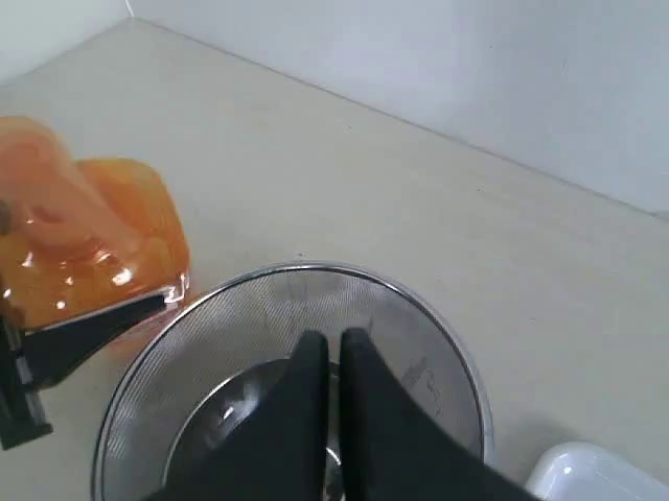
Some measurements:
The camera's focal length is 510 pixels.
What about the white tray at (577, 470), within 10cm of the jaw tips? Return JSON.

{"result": false}

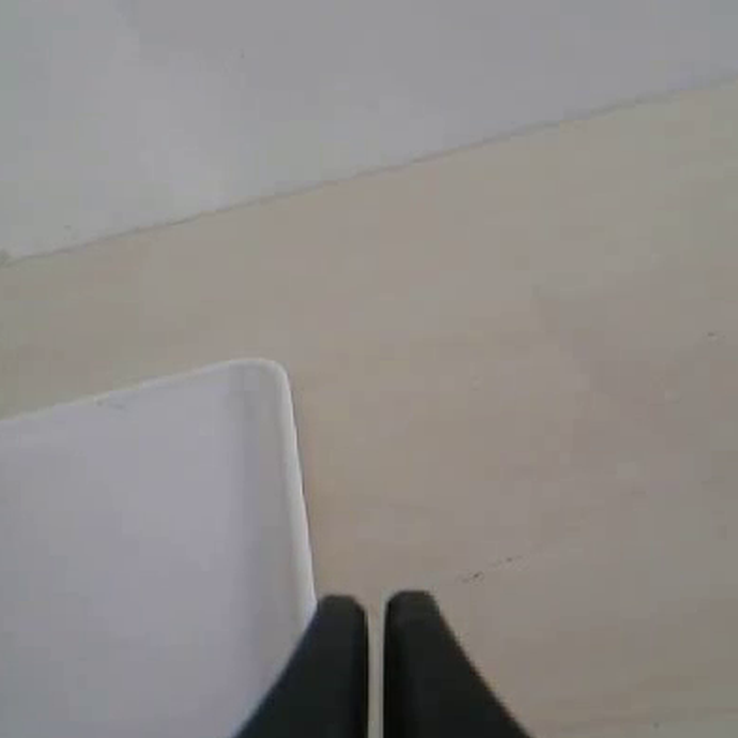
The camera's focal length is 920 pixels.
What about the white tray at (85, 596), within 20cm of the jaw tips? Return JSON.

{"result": false}

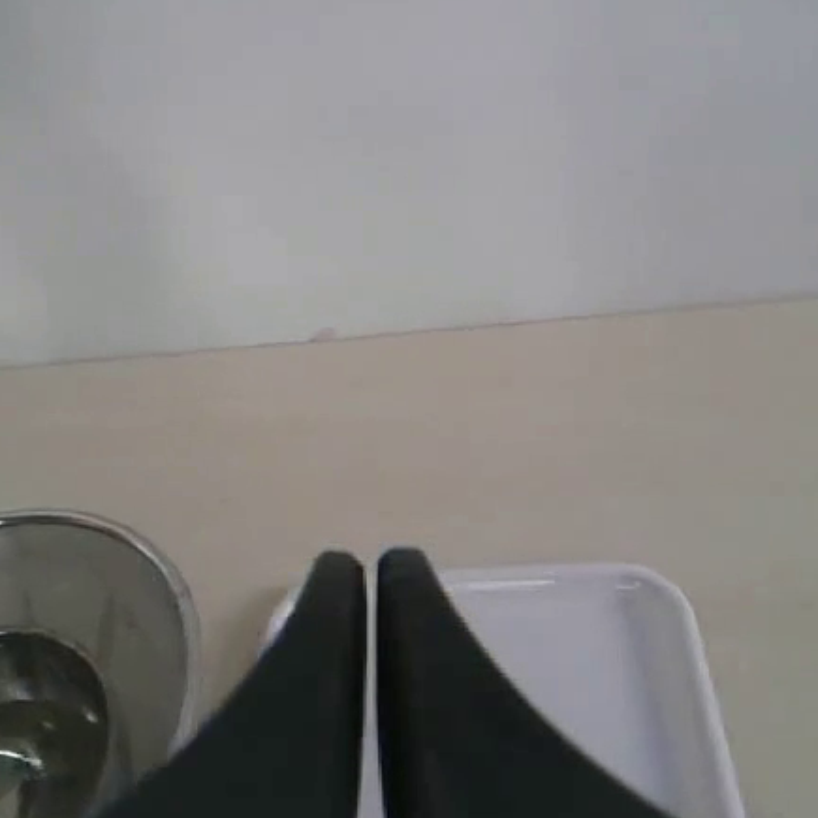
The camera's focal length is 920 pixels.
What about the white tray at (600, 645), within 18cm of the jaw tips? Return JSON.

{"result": false}

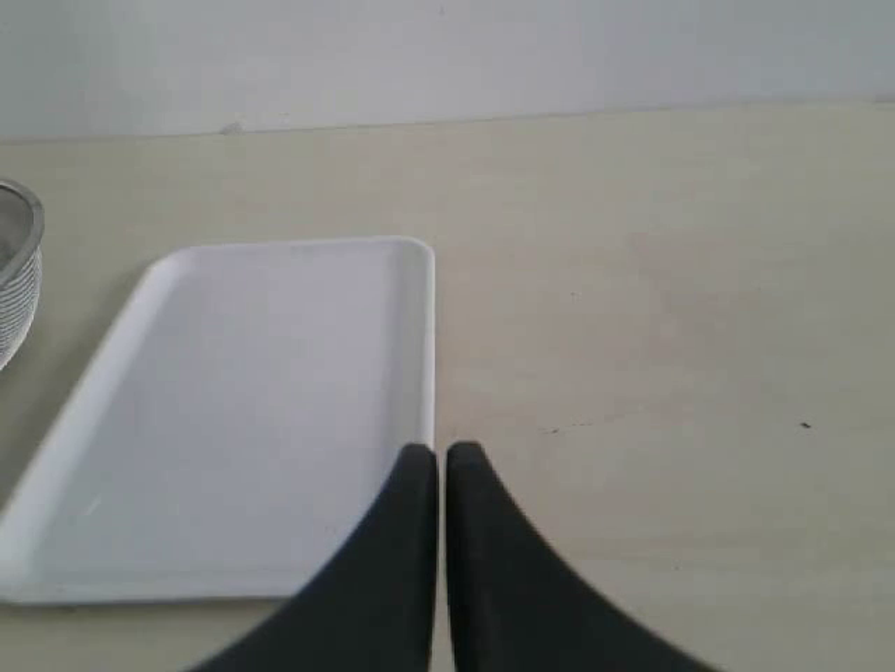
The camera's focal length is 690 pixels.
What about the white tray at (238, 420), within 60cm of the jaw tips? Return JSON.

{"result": true}

